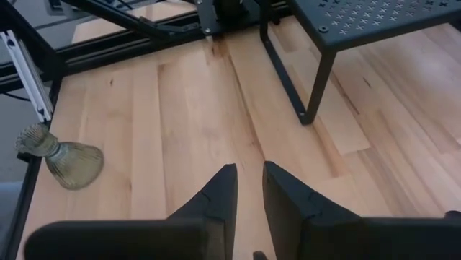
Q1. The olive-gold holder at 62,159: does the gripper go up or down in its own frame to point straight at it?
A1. down

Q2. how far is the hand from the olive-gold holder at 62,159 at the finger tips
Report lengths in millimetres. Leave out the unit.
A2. 296

